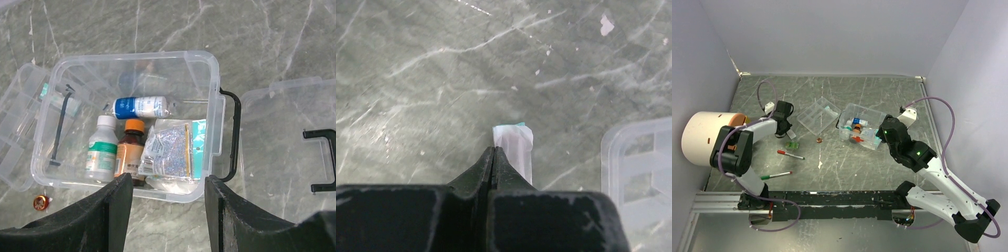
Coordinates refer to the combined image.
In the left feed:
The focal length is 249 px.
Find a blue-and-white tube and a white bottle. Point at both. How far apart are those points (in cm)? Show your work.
Blue-and-white tube: at (139, 106), depth ≈ 37.6 cm
White bottle: at (102, 151), depth ≈ 36.4 cm
Difference in the image plane ≈ 8.7 cm
Depth difference = 37.6 − 36.4 = 1.2 cm
Distance = √(difference in the image plane² + depth difference²) = √(8.7² + 1.2²) = 8.8 cm
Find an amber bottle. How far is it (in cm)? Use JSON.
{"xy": [131, 149], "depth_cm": 35.3}
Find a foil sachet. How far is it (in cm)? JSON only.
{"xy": [168, 151], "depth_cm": 33.5}
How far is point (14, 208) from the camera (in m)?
0.435
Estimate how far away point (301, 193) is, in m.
0.327
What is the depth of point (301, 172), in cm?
33.2
